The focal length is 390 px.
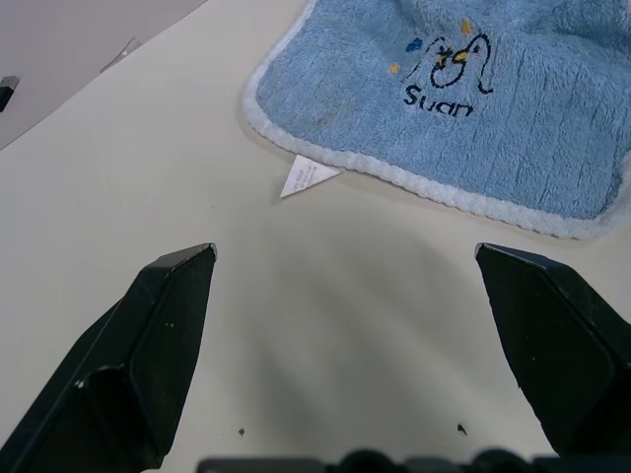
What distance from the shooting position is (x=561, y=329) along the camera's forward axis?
7.0 centimetres

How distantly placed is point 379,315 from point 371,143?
0.297 ft

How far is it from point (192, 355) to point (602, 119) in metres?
0.199

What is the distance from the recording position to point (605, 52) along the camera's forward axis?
0.182 m

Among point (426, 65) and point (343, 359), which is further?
point (426, 65)

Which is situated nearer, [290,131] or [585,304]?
[585,304]

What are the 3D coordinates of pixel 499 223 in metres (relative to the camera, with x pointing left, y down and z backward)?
(-0.081, -0.007, -0.170)

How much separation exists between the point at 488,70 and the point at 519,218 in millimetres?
83

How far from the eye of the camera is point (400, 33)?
0.732ft

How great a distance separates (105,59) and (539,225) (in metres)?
0.331

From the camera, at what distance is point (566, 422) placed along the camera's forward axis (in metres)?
0.069

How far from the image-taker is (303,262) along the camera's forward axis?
181mm

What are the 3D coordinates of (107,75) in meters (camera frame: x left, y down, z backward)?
(0.160, -0.127, -0.297)

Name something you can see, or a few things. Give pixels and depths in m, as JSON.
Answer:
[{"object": "small white label", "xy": [308, 177], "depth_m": 0.204}]

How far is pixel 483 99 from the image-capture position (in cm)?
19.4

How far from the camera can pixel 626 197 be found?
16.1 centimetres

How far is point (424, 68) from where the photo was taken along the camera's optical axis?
0.210m

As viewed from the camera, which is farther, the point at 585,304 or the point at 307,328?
the point at 307,328
